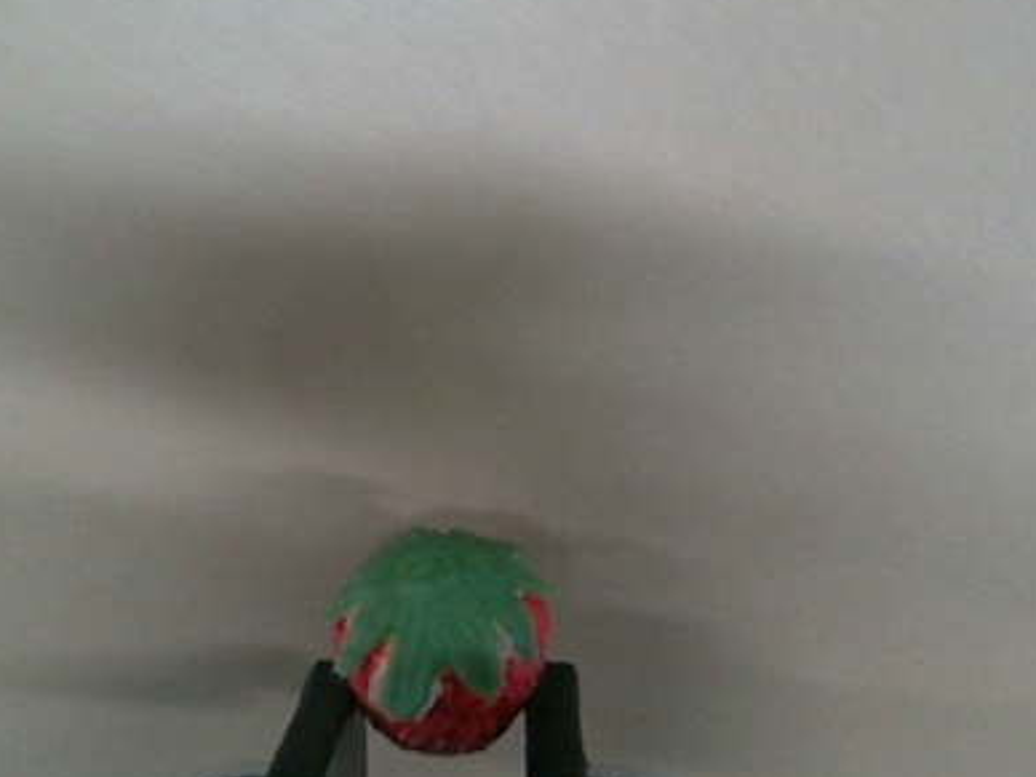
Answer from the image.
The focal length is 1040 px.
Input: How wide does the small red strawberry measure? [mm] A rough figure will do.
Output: 30
